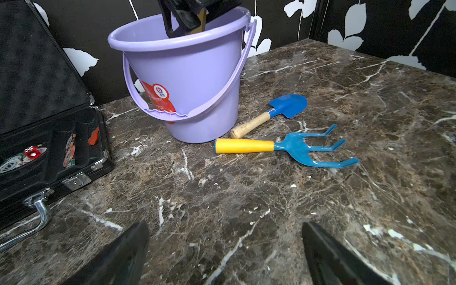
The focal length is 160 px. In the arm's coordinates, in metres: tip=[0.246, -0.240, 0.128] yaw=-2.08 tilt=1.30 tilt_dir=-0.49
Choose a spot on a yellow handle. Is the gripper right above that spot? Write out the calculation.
Yellow handle: at (227, 145)
Where the gripper would land: (233, 272)
Offset right in the image ≈ -0.003 m
Offset up in the image ≈ 0.160 m
Image right, in the arm's axes = (cos(yaw), sin(yaw)) = (cos(-2.08), sin(-2.08)) = (-0.487, -0.873)
Image up, in the arm's axes = (-sin(yaw), cos(yaw)) = (0.873, -0.487)
Move = offset right * image right + offset up * image up = -0.003 * (-0.487, -0.873) + 0.160 * (0.873, -0.487) = (0.141, -0.075) m
New position = tip + move = (0.246, -0.240) + (0.141, -0.075) = (0.387, -0.315) m
Length of the move = sqrt(0.141^2 + (-0.075)^2) = 0.160 m
Lined up (within 0.02 m)? 0.160 >= 0.02, so no
